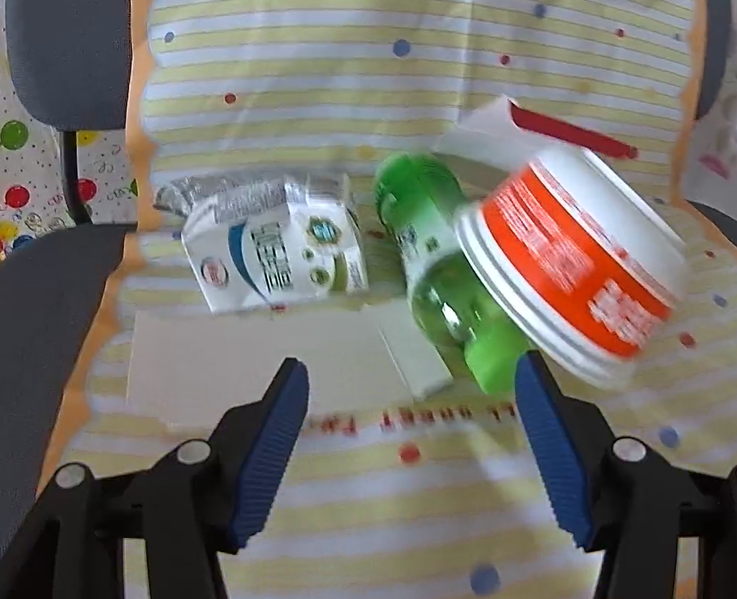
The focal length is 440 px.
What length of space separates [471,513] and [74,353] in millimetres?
264

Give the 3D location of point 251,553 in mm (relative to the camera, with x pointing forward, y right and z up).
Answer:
(172, -55, -115)

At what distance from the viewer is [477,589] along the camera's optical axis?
6.40 inches

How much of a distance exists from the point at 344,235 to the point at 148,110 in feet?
0.710

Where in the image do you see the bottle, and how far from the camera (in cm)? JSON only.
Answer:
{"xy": [441, 277], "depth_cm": 22.8}

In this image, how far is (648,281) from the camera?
0.174 metres

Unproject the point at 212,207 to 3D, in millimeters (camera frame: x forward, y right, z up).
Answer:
(248, -93, 53)

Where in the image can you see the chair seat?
(3, 349)

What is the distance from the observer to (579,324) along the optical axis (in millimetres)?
187

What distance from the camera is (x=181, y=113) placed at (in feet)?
1.047

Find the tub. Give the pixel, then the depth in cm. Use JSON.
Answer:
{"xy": [570, 270], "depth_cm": 18.3}

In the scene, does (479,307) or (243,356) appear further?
(243,356)

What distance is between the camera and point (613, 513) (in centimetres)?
6.2

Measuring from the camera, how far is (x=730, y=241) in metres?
0.354

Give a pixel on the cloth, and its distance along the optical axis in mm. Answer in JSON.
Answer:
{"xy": [412, 26], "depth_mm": 306}

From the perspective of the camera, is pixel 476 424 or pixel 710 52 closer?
pixel 476 424

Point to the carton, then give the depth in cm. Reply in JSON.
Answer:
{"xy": [276, 248], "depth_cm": 27.0}

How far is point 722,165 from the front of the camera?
0.577 m

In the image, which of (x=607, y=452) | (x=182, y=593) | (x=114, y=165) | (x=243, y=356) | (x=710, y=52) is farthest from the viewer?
(x=114, y=165)

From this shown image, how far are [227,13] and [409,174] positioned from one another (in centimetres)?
19.9

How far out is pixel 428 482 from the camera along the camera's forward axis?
191mm

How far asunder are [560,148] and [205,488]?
8.24 inches
